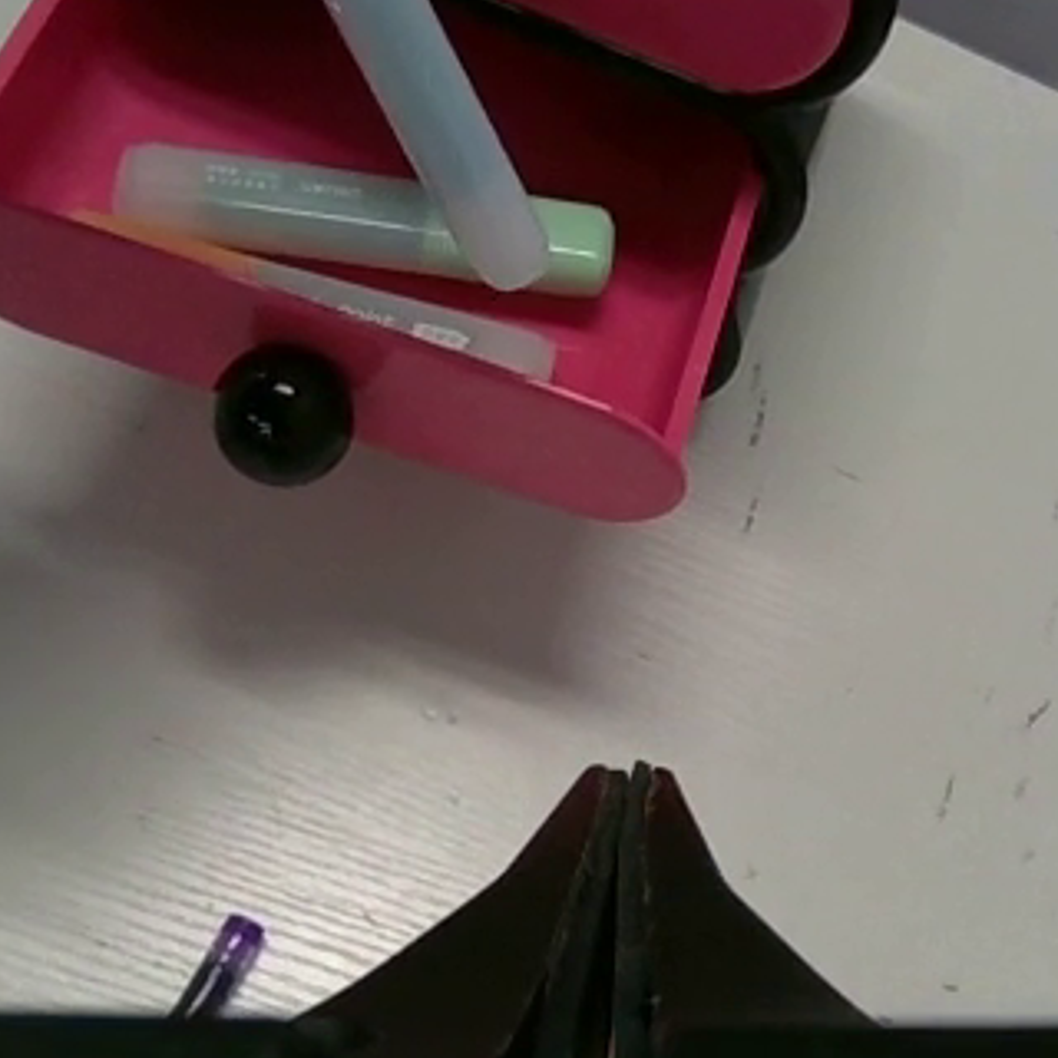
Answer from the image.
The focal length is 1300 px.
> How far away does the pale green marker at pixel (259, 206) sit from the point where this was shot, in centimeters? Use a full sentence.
The range from the camera to the pale green marker at pixel (259, 206) is 30.3 centimeters.
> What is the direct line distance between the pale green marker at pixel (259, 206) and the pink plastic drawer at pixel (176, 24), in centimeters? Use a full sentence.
The 3D distance between the pale green marker at pixel (259, 206) and the pink plastic drawer at pixel (176, 24) comes to 6.3 centimeters.
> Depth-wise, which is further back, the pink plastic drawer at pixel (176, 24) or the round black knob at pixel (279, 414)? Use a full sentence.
When the pink plastic drawer at pixel (176, 24) and the round black knob at pixel (279, 414) are compared by camera distance, the farther is the pink plastic drawer.
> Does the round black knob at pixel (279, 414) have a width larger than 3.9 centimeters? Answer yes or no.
no
